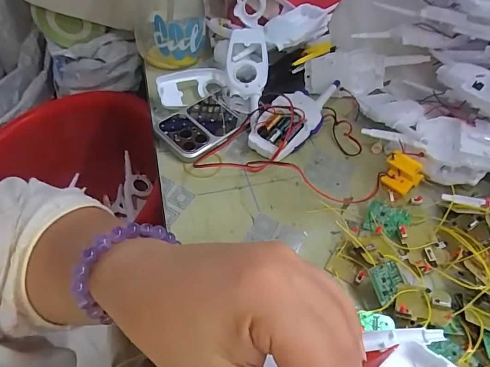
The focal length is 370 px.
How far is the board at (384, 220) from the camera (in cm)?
38.2
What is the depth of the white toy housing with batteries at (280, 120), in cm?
48.1
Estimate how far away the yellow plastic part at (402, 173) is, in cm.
40.7
